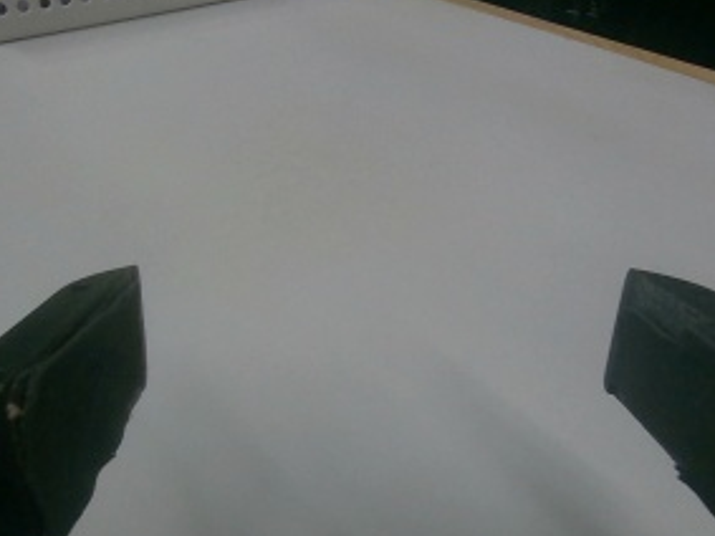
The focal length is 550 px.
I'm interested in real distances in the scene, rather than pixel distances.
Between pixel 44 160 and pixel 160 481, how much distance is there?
193mm

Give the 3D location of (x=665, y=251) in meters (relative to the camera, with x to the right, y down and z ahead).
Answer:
(0.134, -0.007, 0.249)

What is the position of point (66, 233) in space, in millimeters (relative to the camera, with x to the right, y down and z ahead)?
(-123, -14, 224)

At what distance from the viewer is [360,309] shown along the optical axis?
0.206m

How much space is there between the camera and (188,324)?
0.631ft

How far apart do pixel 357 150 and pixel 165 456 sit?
0.630 feet

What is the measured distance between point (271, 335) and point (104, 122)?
18.5 cm

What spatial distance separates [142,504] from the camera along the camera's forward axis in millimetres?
143

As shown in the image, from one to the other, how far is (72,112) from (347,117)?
6.28 inches

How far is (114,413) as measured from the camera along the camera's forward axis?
78mm

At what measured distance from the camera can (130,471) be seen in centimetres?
15.0

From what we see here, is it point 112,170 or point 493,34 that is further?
point 493,34

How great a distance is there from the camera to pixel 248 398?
0.564ft

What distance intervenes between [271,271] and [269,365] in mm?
47

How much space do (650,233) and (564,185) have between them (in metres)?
0.047

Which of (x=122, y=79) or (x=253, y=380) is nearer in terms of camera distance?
(x=253, y=380)

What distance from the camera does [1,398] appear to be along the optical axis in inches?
2.21

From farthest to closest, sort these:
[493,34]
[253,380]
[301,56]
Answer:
[493,34] → [301,56] → [253,380]

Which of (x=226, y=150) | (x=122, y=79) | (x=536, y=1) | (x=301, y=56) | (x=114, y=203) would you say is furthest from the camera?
(x=536, y=1)

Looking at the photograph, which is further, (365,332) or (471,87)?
(471,87)

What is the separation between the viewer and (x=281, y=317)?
19.9 centimetres

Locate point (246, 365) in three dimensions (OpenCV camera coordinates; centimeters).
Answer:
(-3.7, 3.2, 18.1)

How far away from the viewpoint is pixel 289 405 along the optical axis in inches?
6.74
